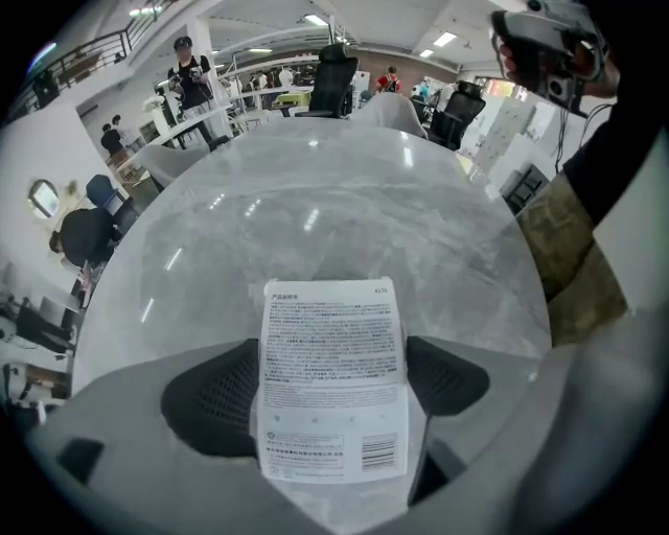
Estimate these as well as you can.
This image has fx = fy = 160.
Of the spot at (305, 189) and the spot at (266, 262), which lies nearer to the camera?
spot at (266, 262)
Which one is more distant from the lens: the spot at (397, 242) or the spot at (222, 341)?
spot at (397, 242)
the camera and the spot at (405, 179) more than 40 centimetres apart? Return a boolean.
false
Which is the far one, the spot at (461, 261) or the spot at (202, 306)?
spot at (461, 261)
